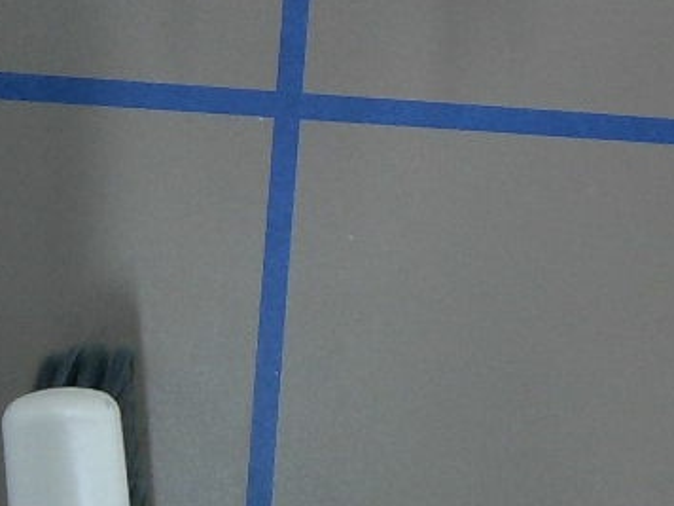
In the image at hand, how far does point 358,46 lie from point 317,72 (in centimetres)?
1.9

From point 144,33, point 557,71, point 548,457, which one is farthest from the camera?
point 548,457

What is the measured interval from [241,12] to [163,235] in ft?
0.294

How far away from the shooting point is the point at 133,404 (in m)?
0.340

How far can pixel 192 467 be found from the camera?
1.138ft

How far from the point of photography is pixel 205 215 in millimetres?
332

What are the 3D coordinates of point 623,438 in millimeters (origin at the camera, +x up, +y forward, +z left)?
(-74, 367, -115)

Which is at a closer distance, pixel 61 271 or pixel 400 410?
pixel 61 271

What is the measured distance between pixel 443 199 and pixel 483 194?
0.052ft

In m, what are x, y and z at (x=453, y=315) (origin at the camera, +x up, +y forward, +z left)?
(-0.024, 0.350, -0.045)

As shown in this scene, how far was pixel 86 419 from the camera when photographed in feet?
0.928

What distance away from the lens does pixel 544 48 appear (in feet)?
1.105

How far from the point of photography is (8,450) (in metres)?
0.284

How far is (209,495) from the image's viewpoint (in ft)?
1.147

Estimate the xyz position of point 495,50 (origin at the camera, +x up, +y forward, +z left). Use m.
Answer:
(0.078, 0.335, -0.061)

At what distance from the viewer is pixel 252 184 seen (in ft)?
1.089

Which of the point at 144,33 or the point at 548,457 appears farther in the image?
the point at 548,457

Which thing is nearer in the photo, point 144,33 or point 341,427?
point 144,33

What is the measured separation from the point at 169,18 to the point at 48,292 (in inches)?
4.46

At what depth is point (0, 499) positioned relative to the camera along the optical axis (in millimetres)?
340

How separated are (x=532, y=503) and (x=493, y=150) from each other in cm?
14.3

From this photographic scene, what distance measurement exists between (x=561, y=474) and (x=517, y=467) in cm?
1.8

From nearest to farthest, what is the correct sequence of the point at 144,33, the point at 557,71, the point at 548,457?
the point at 144,33 < the point at 557,71 < the point at 548,457
